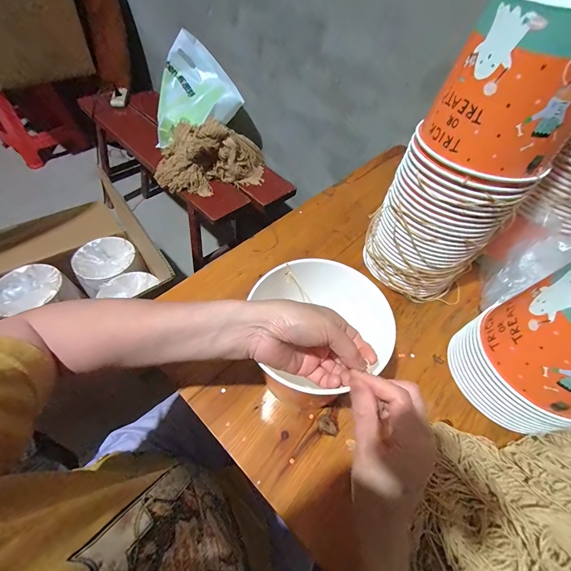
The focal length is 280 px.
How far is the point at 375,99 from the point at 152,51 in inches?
42.46

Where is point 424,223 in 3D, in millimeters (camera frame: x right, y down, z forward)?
(193, -86, 389)

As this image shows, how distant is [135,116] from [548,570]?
5.683 ft

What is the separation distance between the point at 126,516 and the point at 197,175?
893 millimetres

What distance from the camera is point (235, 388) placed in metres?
0.388

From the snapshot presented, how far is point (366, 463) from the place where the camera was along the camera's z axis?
21.7cm

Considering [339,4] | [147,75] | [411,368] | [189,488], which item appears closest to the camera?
[189,488]

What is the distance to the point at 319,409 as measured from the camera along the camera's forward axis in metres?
0.377

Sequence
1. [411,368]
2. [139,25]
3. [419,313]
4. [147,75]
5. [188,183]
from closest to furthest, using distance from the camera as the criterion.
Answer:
[411,368]
[419,313]
[188,183]
[139,25]
[147,75]

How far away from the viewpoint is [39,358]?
0.241 meters

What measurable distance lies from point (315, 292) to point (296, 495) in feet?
0.770

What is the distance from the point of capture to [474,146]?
1.002 feet

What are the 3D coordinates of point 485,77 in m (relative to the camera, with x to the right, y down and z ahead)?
(0.197, -0.205, 0.276)

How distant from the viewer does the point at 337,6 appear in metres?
0.711

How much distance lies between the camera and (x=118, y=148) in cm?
169.7

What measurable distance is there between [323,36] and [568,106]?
0.763 meters

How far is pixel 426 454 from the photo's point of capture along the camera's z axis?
8.16 inches

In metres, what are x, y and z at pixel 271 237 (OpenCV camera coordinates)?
(-0.027, -0.096, 0.557)

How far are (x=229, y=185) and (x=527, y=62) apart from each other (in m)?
0.836

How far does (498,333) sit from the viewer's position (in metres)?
0.352

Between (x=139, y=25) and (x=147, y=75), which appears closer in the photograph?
(x=139, y=25)

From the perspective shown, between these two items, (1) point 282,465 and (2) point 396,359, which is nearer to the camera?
(1) point 282,465

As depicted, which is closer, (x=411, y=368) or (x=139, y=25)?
(x=411, y=368)
